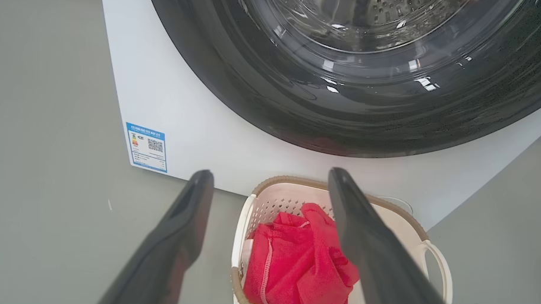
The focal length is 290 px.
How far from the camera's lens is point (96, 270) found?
475mm

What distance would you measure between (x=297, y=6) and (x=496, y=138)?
0.333 meters

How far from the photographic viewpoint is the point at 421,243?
48.4cm

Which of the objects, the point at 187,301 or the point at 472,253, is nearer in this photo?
the point at 187,301

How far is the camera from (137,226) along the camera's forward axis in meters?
0.538

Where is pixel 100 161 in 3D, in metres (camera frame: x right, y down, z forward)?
(-0.357, 0.020, 0.610)

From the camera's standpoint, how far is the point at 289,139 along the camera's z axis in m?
0.421

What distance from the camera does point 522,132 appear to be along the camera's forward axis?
39.5cm

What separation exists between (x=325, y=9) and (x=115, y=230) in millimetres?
500

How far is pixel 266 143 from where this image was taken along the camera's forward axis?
489 mm

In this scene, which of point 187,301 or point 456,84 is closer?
point 456,84

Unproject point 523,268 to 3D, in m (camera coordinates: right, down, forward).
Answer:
(0.566, 0.262, 0.657)

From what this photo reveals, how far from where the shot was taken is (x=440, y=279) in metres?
0.439

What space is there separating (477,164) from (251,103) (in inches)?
14.05

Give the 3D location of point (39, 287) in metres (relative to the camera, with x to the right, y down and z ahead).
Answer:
(-0.348, 0.205, 0.442)

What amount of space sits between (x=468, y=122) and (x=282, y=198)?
0.969ft

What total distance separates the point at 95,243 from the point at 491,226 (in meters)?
0.873

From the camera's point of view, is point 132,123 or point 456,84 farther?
point 132,123

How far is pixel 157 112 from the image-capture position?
1.577 feet

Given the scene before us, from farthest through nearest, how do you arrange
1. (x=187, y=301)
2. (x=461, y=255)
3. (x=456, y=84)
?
(x=461, y=255), (x=187, y=301), (x=456, y=84)

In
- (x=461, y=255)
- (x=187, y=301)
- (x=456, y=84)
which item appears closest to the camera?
(x=456, y=84)

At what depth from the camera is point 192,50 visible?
0.349 m

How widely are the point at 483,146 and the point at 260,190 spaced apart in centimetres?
33.5
